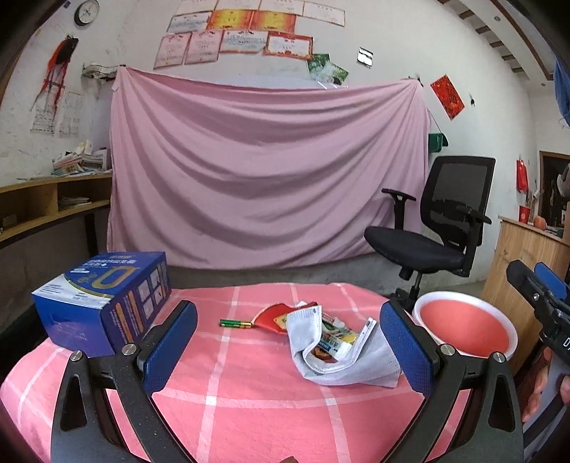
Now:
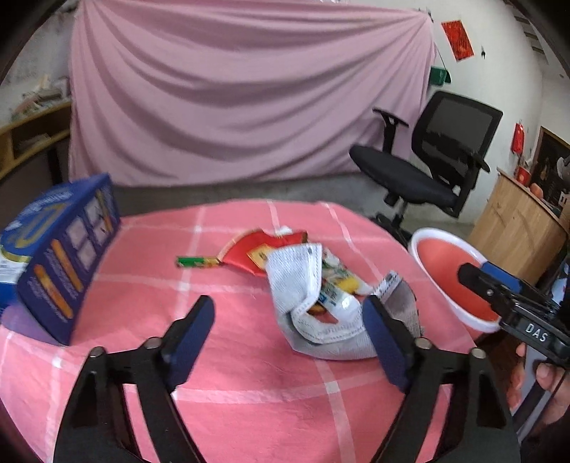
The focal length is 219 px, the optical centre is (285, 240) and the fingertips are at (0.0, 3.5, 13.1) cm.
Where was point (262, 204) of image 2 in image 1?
[285, 285]
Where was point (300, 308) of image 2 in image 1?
[308, 348]
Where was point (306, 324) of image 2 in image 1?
[313, 361]
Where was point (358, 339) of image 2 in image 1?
[352, 368]
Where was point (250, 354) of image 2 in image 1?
[272, 380]
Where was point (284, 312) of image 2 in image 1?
[297, 351]
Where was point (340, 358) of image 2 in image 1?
[338, 384]
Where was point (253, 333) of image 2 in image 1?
[275, 368]
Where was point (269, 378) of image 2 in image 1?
[284, 394]
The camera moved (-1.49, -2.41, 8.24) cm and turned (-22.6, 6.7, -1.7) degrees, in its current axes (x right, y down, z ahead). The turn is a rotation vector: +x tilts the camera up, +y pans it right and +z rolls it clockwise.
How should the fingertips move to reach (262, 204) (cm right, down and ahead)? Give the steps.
Same point in image 1: (285, 285)
Lens distortion: small
With the camera's turn undone = (285, 285) rotated by (22.6, -6.7, 1.7) degrees = (259, 197)
Disparity in y = 197 - 204 = -7 px, too small to triangulate
Estimated depth: about 34.1 cm
Right of the camera: about -3.7 cm
Down from the camera: about -5.8 cm
From the fingertips = (right, down, depth) - fingertips = (-3.7, -5.8, 34.1) - (0.0, 3.5, 13.1) = (-3.7, -9.3, 21.0) cm
Would closing now pinch that exact spot? no
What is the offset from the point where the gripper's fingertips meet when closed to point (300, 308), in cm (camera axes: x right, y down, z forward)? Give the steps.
Same point in image 1: (308, 348)
Lens distortion: too large to triangulate
Estimated depth: about 14.5 cm
Right of the camera = (x - centre x) * depth / focal length = (300 - 285) * 14.5 / 219 = 1.0 cm
Down from the camera = (y - centre y) * depth / focal length = (308 - 240) * 14.5 / 219 = 4.5 cm
From the fingertips = (right, down, depth) - fingertips = (1.0, 4.5, 14.5) - (0.0, 3.5, 13.1) = (1.0, 1.0, 1.4) cm
Would closing now pinch that exact spot? maybe
